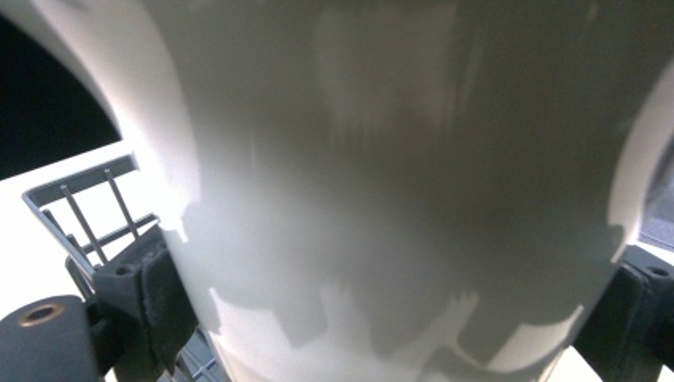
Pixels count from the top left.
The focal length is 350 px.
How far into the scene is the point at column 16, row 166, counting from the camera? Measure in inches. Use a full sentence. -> Measured from the camera, the point at column 16, row 166 is 16 in away.
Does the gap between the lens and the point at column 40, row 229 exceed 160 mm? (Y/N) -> Y
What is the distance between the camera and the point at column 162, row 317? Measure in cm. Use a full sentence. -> Relative to the camera, the point at column 162, row 317 sits at a depth of 7 cm.
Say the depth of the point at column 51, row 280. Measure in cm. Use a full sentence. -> Measured from the camera, the point at column 51, row 280 is 25 cm away.
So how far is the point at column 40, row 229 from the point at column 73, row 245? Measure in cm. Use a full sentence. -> The point at column 73, row 245 lies at a distance from the point at column 40, row 229 of about 22 cm.
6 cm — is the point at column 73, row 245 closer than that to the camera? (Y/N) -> N
